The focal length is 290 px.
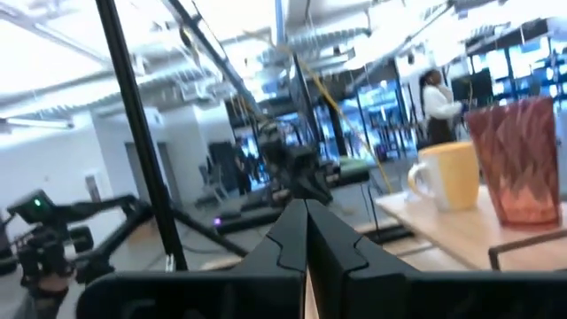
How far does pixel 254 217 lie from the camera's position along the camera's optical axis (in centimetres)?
119.3

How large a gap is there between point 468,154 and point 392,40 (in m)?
4.929

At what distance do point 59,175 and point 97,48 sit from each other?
2.202m

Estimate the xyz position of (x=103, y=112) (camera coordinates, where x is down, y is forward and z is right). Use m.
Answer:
(-0.798, 4.724, -2.934)

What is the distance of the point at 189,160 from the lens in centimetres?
512.3

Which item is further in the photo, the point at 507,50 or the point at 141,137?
the point at 507,50

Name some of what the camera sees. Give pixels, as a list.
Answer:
- person (436, 97)

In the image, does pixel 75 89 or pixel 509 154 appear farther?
pixel 75 89

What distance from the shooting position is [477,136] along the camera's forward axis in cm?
36.6

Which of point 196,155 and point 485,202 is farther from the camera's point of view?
point 196,155

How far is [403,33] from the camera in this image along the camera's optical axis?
4.613 metres

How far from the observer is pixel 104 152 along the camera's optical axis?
4.638 m

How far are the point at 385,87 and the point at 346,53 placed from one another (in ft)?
2.880

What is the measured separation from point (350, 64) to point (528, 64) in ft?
8.354

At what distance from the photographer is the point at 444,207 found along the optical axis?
1.589 feet

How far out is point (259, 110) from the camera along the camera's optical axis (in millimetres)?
5039

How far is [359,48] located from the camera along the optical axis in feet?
15.929

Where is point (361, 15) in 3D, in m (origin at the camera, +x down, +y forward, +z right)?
(-2.175, 4.283, 1.197)
